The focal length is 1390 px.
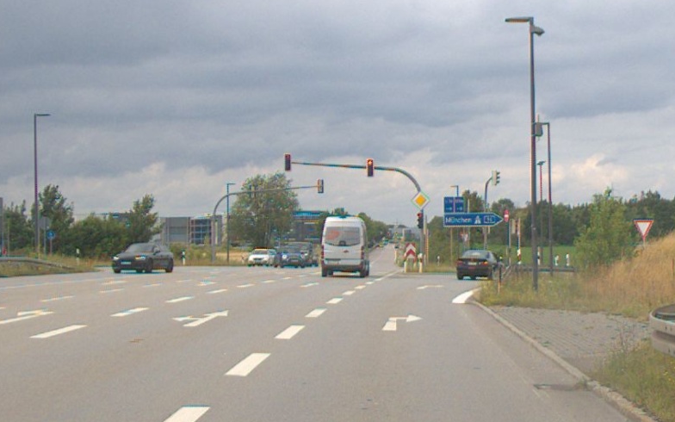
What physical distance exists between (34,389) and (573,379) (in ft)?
19.9

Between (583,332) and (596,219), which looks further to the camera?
(596,219)

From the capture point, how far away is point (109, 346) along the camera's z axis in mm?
20876

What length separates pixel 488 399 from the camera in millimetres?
14305

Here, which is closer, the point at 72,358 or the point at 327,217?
the point at 72,358

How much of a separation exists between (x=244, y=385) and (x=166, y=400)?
176 centimetres

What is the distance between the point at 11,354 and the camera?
19521 mm

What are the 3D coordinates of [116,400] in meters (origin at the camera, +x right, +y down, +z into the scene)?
(-2.17, 1.79, 13.87)

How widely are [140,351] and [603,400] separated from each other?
8.31 metres

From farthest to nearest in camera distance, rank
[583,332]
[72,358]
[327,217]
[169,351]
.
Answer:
1. [327,217]
2. [583,332]
3. [169,351]
4. [72,358]

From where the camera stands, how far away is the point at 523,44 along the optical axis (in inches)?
1399

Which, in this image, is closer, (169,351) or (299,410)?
(299,410)

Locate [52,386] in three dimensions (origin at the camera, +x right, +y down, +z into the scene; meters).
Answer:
(-3.08, 1.81, 15.27)

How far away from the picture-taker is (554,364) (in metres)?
17.9

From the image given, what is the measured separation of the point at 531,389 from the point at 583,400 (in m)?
0.93

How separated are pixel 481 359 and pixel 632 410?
654 cm

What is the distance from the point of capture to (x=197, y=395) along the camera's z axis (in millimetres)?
14481

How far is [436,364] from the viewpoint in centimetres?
1834

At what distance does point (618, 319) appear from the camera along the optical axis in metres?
28.5

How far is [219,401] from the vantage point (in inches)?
548

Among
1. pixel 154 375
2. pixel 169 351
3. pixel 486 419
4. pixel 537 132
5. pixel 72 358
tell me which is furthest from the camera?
pixel 537 132

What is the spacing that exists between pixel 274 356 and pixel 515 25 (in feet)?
58.9

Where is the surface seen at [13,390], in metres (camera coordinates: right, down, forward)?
(-3.38, 1.79, 14.74)
